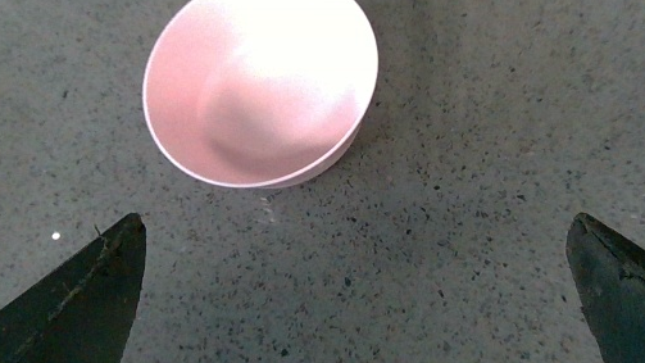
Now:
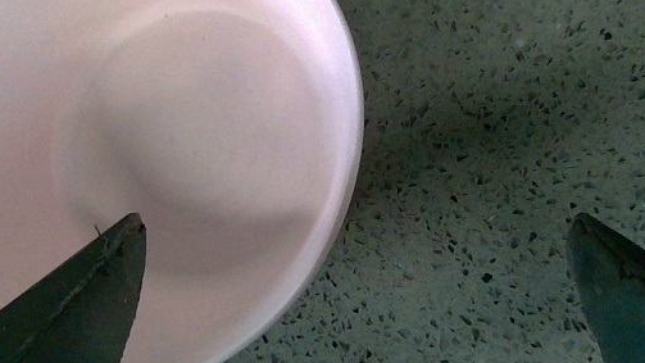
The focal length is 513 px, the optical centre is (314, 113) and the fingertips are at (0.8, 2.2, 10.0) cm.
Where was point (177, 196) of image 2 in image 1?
[264, 134]
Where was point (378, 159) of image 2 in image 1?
[383, 123]
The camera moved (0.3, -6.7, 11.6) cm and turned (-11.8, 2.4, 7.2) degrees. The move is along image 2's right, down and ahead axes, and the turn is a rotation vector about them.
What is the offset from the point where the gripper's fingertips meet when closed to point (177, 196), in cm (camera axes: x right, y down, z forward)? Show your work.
Same point in image 1: (264, 134)
Lens distortion: small
Without the rotation = (264, 134) rotated by (11.8, -2.4, -7.2) degrees = (238, 35)
Shift in y = 35 - 196 = -161 px
Pixels from centre = 35 - 113 = -78 px
Depth = (focal length * move down - pixels from centre * move ahead) / shift = (513 * (-6.7) - (-78) * 11.6) / (-161) = (-3437.1 - (-904.8)) / (-161) = -2532.3 / (-161) = 15.7 cm
Right of the camera = (x - centre x) * depth / focal length = (177 - 314) * 15.7 / 513 = -4.2 cm
Down from the camera = (y - centre y) * depth / focal length = (196 - 113) * 15.7 / 513 = 2.5 cm
From the fingertips = (right, down, depth) - fingertips = (-4.2, 2.5, 15.7) - (0.8, 2.2, 10.0) = (-5.0, 0.3, 5.7) cm
If I closed now, would that point be between the fingertips? no
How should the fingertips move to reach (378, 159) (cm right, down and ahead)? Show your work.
Same point in image 1: (383, 123)
Lens distortion: small
Without the rotation = (383, 123) rotated by (11.8, -2.4, -7.2) degrees = (356, 9)
Shift in y = 9 - 159 = -150 px
Pixels from centre = 9 - 113 = -104 px
Depth = (focal length * move down - pixels from centre * move ahead) / shift = (513 * (-6.7) - (-104) * 11.6) / (-150) = (-3437.1 - (-1206.4)) / (-150) = -2230.7 / (-150) = 14.9 cm
Right of the camera = (x - centre x) * depth / focal length = (378 - 314) * 14.9 / 513 = 1.9 cm
Down from the camera = (y - centre y) * depth / focal length = (159 - 113) * 14.9 / 513 = 1.3 cm
From the fingertips = (right, down, depth) - fingertips = (1.9, 1.3, 14.9) - (0.8, 2.2, 10.0) = (1.1, -0.9, 4.9) cm
If I closed now, would that point be between the fingertips? no
